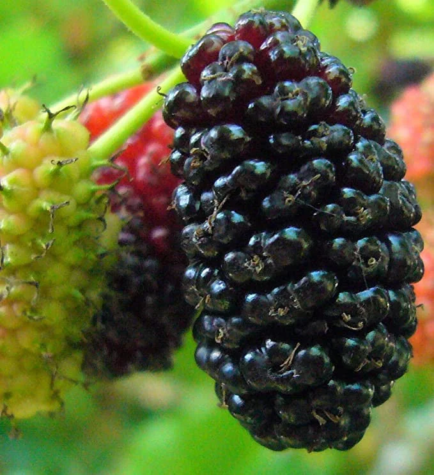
The distance between the lens and the green stem at (132,119) is 6.7 cm.
From where the picture was taken, the mulberry at (291,234) is about 5.7 cm away.
Relative to the camera, pixel (20,351) sits at a depth of 6.4 cm.
The estimated distance from pixel (20,351) to the mulberry at (291,234) is 1.9 cm.
The 3D distance between pixel (255,202) and the green stem at (132,119) comes to 1.3 cm.
Pixel (255,202) lies at roughly 5.8 cm from the camera.
The estimated depth of pixel (52,145) from the camera is 6.3 cm.
